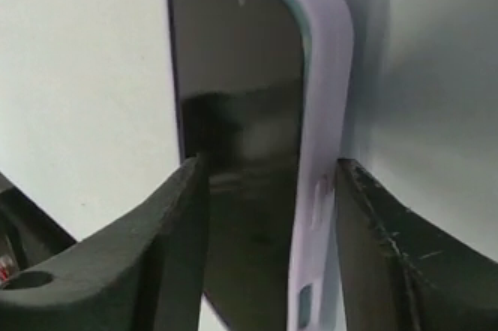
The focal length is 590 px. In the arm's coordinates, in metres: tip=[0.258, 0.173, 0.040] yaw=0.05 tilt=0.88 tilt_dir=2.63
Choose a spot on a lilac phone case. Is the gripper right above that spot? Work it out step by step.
Lilac phone case: pixel (321, 5)
Going straight down, the gripper lands at: (289, 159)
Offset right in the image ≈ 0.007 m
Offset up in the image ≈ 0.042 m
Image right, in the arm's axes = (cos(yaw), sin(yaw)) = (cos(0.05), sin(0.05)) = (0.999, 0.050)
Image up, in the arm's axes = (-sin(yaw), cos(yaw)) = (-0.050, 0.999)
Move = offset right × image right + offset up × image up = 0.007 × (0.999, 0.050) + 0.042 × (-0.050, 0.999) = (0.005, 0.042) m
New position = tip + move = (0.258, 0.173) + (0.005, 0.042) = (0.263, 0.215) m
Distance to move = √(0.005² + 0.042²) = 0.042 m
Lined up (within 0.02 m)? 0.042 ≥ 0.02, so no
